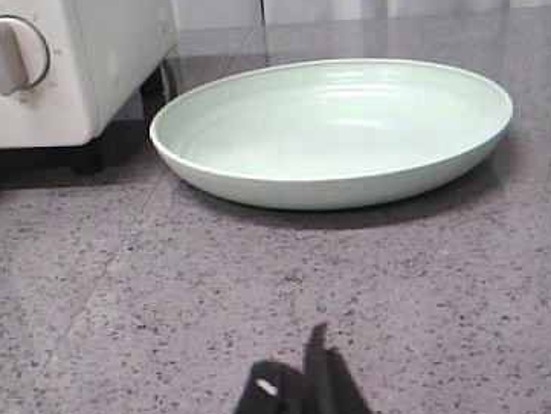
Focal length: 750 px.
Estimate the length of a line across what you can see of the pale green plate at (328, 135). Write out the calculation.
Physical size ~ 17.8 cm
Edges: (159, 151), (510, 116)
Apparent size = sqrt((510 - 159)**2 + (151 - 116)**2) = 353 px
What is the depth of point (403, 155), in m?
0.410
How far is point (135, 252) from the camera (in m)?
0.345
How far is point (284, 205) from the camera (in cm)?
34.8
